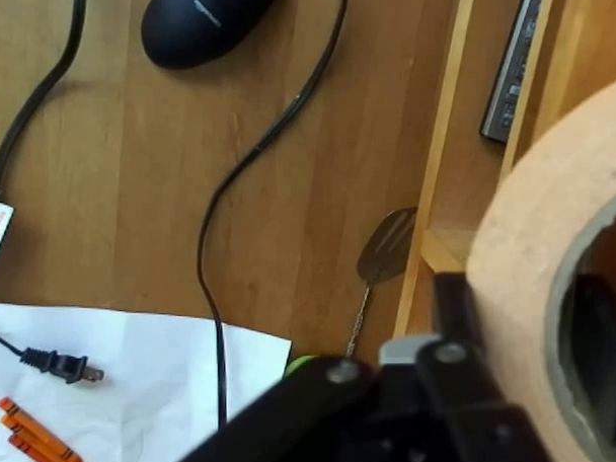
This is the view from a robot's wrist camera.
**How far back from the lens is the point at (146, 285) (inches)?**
23.5 in

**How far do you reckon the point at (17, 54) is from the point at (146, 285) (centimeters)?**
19.0 cm

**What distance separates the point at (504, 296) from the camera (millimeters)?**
150 mm

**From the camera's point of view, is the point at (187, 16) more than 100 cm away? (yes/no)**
no

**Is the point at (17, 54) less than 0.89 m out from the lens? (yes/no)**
yes

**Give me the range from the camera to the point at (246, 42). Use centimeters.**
54.4 cm

